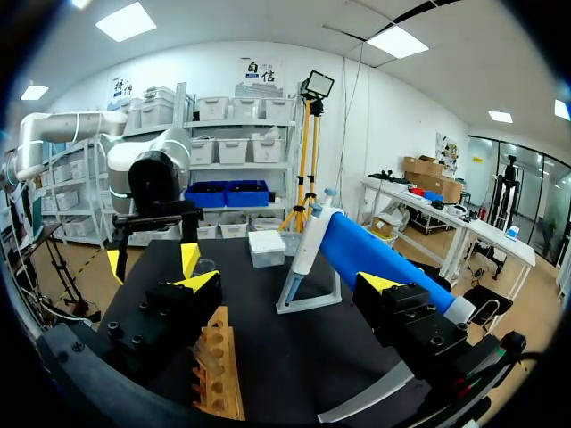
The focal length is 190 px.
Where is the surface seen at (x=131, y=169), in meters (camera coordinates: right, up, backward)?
(-0.203, 0.050, -0.175)

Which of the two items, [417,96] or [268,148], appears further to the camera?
[417,96]

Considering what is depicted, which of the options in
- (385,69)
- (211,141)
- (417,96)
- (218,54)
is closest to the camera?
(211,141)

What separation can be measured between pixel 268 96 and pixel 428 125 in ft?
10.517

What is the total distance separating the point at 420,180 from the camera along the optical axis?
2560mm

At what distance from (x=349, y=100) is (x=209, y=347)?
2.887 metres

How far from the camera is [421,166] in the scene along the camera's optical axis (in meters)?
2.513

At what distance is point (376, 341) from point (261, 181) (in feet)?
6.943

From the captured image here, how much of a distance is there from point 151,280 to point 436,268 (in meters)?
1.305

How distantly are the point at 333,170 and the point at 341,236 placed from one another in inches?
95.62

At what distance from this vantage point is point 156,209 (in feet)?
0.718

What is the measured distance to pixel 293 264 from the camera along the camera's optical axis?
0.988 feet

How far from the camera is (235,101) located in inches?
60.00

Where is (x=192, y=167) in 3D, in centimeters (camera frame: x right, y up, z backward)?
(-91.6, 39.0, -158.0)

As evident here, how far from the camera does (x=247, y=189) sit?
205.3 cm

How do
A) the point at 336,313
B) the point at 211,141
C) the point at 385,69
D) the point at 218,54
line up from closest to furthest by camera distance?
1. the point at 336,313
2. the point at 211,141
3. the point at 218,54
4. the point at 385,69

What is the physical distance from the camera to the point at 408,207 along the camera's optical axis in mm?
2776

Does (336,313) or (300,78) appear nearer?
(336,313)

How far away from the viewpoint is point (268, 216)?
2.389 m

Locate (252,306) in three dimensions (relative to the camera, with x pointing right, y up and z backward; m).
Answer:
(-0.089, -0.238, -0.409)

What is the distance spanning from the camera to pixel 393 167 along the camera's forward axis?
2.830m

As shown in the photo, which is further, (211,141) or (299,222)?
(299,222)

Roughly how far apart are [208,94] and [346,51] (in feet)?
6.440
